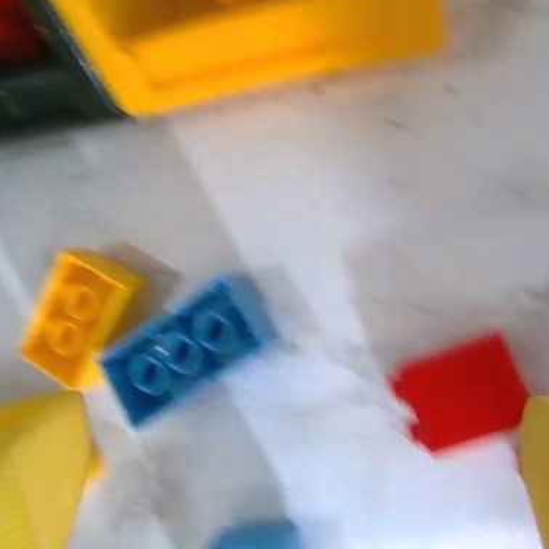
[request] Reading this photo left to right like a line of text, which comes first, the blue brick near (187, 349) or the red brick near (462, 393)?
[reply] the blue brick
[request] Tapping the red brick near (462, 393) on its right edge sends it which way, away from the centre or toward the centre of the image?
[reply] toward the centre
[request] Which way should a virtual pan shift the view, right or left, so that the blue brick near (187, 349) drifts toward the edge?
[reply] right
